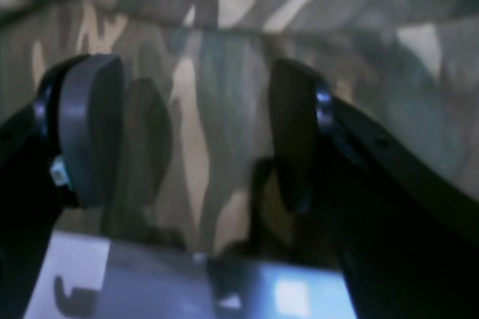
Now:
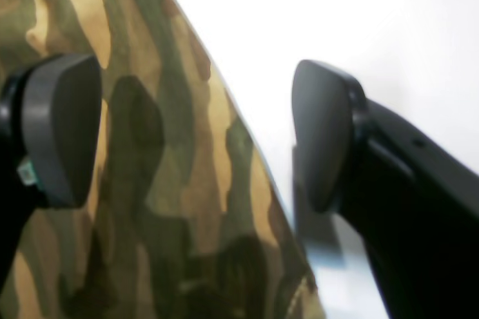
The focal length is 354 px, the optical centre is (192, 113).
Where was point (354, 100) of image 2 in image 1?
moved
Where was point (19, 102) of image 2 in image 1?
on the gripper
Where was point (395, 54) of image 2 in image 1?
out of view
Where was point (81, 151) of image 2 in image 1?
on the gripper
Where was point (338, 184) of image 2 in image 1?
on the gripper
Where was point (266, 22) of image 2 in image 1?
out of view
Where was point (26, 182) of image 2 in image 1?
on the gripper
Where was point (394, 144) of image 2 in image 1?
on the gripper
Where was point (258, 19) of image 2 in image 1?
out of view
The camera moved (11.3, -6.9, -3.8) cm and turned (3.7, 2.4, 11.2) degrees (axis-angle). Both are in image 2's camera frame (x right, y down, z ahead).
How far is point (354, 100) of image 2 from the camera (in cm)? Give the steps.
Same point in image 1: it moved, so can't triangulate
Depth by eye ≈ 7.3 cm
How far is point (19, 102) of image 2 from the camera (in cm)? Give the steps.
Same point in image 1: it moves with the camera, so can't triangulate
Depth by eye ≈ 7.6 cm
